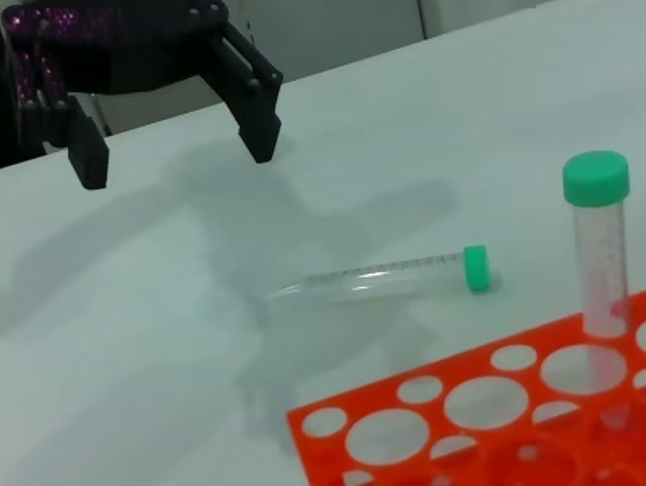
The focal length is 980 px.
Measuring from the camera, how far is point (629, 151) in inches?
24.42

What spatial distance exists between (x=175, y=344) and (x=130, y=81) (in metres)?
0.162

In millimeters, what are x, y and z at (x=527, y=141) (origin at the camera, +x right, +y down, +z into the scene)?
(137, -68, 660)

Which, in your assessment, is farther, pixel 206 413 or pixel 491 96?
pixel 491 96

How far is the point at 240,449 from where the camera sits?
45.4 centimetres

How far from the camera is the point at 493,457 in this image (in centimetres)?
34.3

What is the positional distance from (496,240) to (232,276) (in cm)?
15.8

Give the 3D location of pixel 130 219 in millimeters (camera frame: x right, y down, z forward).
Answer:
(-133, -16, 681)

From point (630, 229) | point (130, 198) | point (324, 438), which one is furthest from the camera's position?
point (130, 198)

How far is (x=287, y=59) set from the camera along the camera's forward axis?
2.206 m

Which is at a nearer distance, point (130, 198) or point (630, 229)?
point (630, 229)

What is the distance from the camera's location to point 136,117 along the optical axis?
2274 mm

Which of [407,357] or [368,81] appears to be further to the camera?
[368,81]

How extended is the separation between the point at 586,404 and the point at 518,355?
4.0 centimetres

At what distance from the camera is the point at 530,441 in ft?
1.132

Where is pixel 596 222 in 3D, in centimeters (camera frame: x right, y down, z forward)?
(9.8, -0.7, 35.0)

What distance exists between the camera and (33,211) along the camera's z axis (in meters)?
0.728

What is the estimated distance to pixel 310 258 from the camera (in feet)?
1.932

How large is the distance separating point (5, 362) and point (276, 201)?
20.4cm

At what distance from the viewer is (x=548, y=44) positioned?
798 mm

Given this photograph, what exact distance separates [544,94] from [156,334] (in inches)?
13.49

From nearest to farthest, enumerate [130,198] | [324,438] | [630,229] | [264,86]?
1. [324,438]
2. [264,86]
3. [630,229]
4. [130,198]
